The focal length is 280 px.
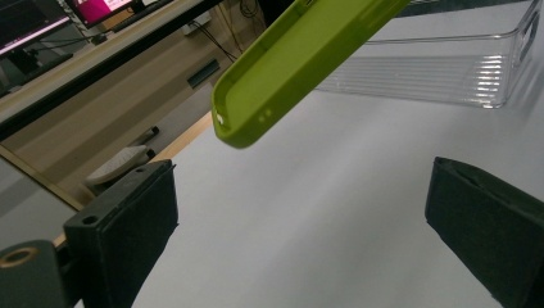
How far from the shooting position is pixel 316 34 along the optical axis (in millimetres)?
155

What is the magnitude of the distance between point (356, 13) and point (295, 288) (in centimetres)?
18.9

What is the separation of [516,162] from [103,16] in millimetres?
1848

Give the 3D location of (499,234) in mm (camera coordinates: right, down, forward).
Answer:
(54, 19, 66)

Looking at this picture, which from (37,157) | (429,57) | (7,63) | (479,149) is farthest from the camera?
(7,63)

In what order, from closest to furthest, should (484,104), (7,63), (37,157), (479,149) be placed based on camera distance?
(479,149)
(484,104)
(37,157)
(7,63)

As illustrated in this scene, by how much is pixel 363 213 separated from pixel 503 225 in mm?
177

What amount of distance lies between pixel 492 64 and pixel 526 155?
139 mm

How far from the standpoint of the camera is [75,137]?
122.7 centimetres

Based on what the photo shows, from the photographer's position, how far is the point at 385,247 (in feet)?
0.69

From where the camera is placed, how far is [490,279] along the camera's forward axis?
70 mm

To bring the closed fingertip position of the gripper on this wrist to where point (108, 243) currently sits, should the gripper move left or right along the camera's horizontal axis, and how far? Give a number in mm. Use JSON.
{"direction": "left", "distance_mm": 45}

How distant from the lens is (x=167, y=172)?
87 millimetres

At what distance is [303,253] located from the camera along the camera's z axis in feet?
0.76

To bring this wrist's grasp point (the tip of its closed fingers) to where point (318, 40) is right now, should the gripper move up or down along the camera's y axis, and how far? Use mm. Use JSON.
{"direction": "up", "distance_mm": 68}

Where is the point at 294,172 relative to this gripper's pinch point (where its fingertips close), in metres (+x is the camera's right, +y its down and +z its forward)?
(0.014, 0.013, 0.195)

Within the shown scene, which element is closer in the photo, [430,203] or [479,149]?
[430,203]

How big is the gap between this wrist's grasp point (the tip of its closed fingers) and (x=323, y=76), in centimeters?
4.9

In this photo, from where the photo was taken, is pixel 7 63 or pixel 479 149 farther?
pixel 7 63

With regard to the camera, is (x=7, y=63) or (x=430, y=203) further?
(x=7, y=63)

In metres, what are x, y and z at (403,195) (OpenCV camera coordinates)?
(0.110, 0.035, 0.234)

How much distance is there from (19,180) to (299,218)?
1361 mm

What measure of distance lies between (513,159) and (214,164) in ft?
1.04

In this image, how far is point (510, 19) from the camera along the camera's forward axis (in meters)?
0.35

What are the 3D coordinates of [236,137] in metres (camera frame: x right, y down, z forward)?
(-0.018, -0.008, 0.140)

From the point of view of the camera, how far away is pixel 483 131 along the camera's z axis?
0.25m

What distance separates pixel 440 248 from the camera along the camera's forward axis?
193 millimetres
